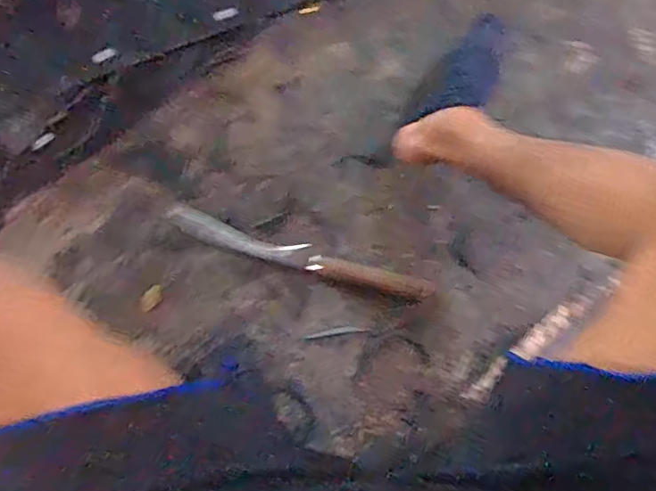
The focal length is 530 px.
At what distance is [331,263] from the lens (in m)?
0.764

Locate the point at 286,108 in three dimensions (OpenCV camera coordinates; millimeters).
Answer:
(-61, -217, 862)

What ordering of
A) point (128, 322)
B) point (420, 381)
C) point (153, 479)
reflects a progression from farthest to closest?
point (128, 322)
point (420, 381)
point (153, 479)

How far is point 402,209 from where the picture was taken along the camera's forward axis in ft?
2.465

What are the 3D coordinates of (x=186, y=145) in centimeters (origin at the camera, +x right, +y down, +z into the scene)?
(-20.2, -14.7, 82.6)

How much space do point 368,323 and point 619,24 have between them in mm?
601

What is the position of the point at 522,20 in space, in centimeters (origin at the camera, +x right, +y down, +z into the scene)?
(32.5, -37.6, 84.8)

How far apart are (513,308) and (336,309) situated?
0.247m

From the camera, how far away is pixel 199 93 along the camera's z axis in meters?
0.842

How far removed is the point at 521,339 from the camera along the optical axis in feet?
2.246

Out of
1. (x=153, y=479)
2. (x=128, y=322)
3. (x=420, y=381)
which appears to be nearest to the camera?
(x=153, y=479)

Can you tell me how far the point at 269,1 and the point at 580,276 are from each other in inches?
24.30

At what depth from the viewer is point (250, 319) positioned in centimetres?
77.3

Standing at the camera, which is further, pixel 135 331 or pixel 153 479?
pixel 135 331

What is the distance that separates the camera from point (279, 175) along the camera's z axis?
82.5cm

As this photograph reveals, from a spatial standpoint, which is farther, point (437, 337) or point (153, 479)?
point (437, 337)

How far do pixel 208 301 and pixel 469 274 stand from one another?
0.372 metres

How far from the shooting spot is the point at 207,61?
2.755 feet

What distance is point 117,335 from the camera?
2.618 feet

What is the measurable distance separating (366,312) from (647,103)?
539mm

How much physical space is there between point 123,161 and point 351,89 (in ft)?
1.169

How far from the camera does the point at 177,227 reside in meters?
0.810

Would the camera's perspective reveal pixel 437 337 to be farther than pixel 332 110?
No
